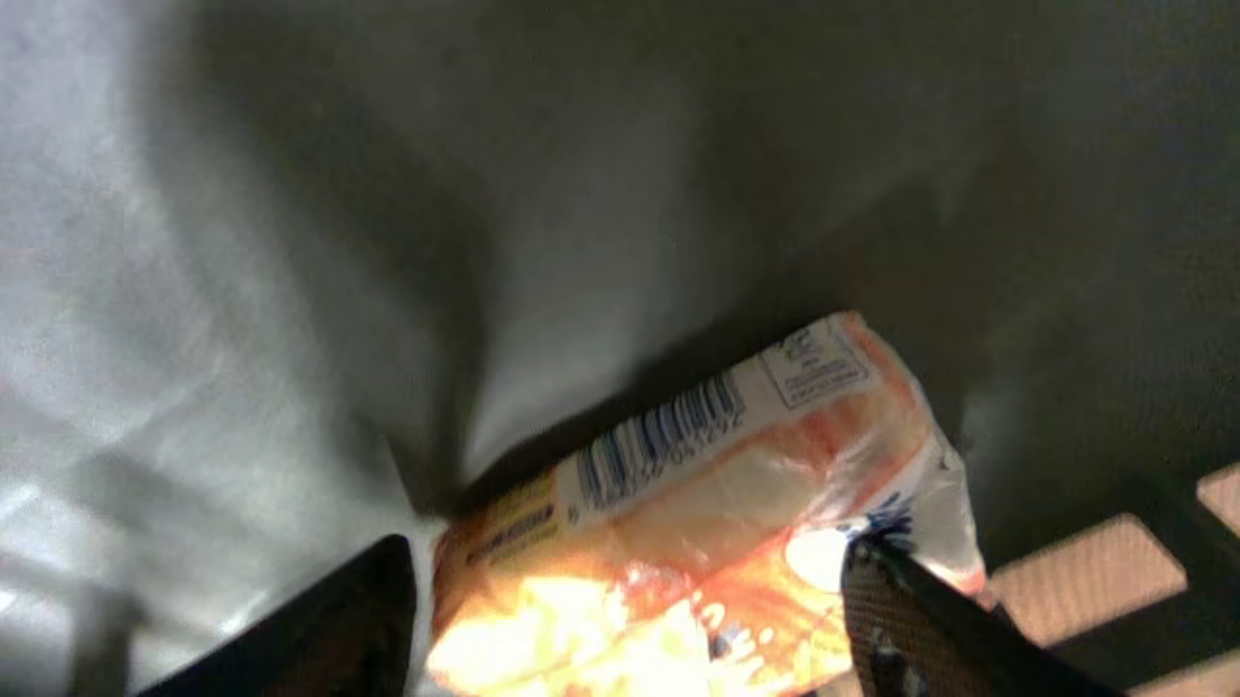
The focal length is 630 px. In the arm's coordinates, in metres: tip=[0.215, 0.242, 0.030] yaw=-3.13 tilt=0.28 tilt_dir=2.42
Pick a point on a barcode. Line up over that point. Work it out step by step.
Barcode: at (669, 434)
Spot straight below the gripper: (618, 571)
Offset right in the image ≈ 0.008 m
Offset up in the image ≈ 0.023 m
Image right, in the arm's axes = (cos(yaw), sin(yaw)) = (cos(-3.13), sin(-3.13)) = (-1.000, -0.012)
Image up, in the arm's axes = (-sin(yaw), cos(yaw)) = (0.012, -1.000)
Move = offset right * image right + offset up * image up = 0.008 * (-1.000, -0.012) + 0.023 * (0.012, -1.000) = (-0.008, -0.023) m
Goal = tip + move = (0.215, 0.242) + (-0.008, -0.023) = (0.207, 0.219) m
Distance to move = sqrt((-0.008)^2 + (-0.023)^2) = 0.024 m
Already lined up (within 0.02 m)? 0.024 >= 0.02, so no
